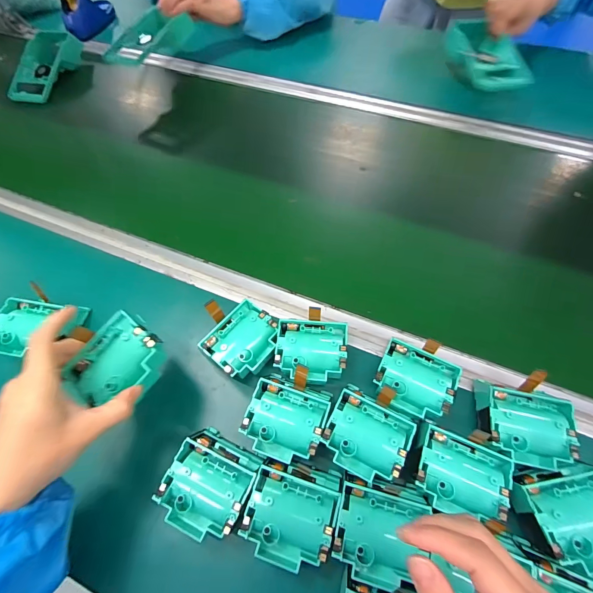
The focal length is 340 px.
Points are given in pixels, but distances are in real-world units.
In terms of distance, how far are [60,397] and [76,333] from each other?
0.210ft

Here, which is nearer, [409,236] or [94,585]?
[94,585]

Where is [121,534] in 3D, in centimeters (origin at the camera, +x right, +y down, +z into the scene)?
(-16.9, 22.9, 32.8)

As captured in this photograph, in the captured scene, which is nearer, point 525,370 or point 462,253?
point 525,370

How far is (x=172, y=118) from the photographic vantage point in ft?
2.233

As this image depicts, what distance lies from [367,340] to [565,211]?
0.458m

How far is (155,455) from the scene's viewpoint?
1.173 feet

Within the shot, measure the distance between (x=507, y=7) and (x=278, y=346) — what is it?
0.706 metres

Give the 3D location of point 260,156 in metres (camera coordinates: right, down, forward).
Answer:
(-0.085, -0.327, 0.804)

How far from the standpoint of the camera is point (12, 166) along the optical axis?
780mm

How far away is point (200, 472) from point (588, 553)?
0.317 metres

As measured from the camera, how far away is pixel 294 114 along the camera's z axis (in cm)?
78.1

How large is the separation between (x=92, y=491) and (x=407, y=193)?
790 mm

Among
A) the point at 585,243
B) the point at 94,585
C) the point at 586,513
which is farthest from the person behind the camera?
the point at 585,243

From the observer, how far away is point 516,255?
0.653 meters

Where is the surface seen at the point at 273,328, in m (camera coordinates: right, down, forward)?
(-0.025, 0.035, 0.367)

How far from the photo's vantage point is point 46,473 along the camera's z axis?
23.6 cm

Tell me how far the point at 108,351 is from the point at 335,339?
0.214 metres

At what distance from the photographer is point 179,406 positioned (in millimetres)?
381

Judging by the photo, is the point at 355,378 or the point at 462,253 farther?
the point at 462,253

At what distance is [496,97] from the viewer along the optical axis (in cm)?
89.3

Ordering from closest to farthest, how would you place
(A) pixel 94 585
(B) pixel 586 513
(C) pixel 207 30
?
1. (B) pixel 586 513
2. (A) pixel 94 585
3. (C) pixel 207 30

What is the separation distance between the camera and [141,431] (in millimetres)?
364
